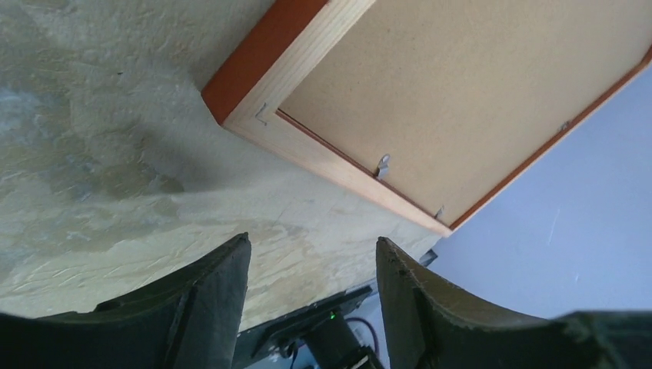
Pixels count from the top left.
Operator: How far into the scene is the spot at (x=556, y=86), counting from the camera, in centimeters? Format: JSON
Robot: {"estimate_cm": 29.2}
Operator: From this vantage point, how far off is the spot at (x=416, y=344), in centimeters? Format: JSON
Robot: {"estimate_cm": 8.1}
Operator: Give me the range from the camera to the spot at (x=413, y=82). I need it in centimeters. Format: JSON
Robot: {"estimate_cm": 16.4}
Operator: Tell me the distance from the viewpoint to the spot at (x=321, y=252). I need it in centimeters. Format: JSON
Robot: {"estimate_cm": 29.1}
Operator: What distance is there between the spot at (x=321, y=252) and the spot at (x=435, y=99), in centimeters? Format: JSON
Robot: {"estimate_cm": 16.4}
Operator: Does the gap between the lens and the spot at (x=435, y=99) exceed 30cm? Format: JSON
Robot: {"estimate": false}
